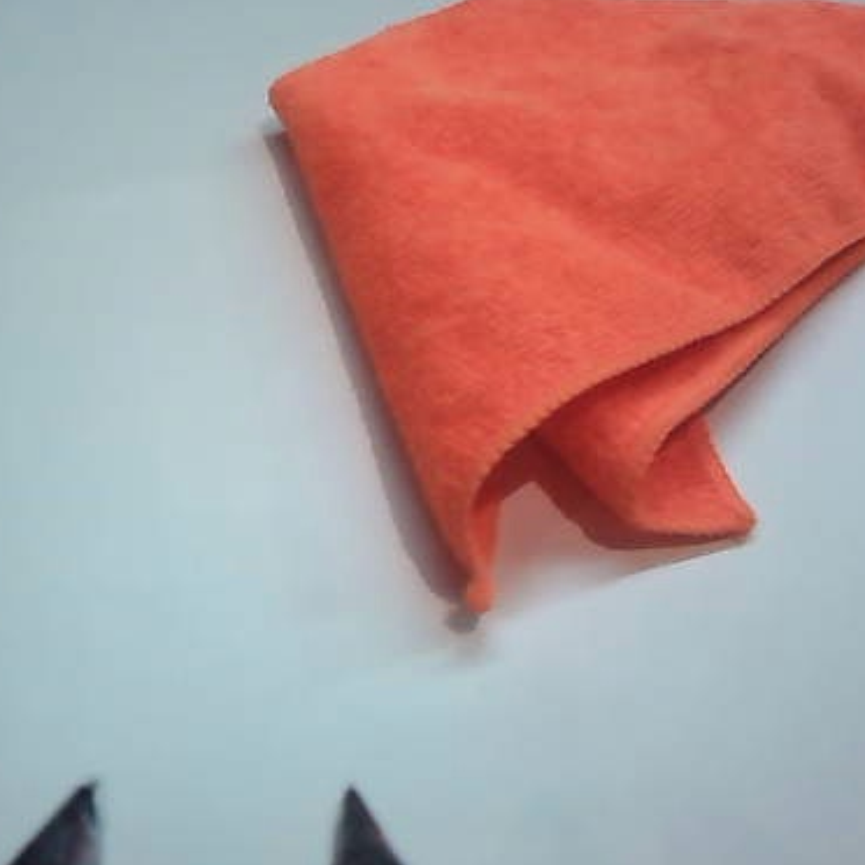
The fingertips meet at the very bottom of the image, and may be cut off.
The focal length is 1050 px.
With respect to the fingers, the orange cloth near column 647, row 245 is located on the right.
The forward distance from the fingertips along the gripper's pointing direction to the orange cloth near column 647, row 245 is 17 centimetres.
